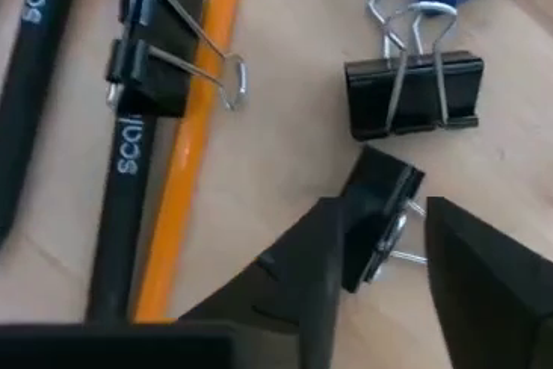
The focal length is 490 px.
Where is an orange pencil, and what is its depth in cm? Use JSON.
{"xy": [160, 271], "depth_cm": 12.7}
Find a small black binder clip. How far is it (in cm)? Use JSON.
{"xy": [413, 89], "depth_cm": 12.3}
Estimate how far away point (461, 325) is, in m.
0.082
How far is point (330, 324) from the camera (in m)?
0.084
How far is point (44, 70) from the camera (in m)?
0.123
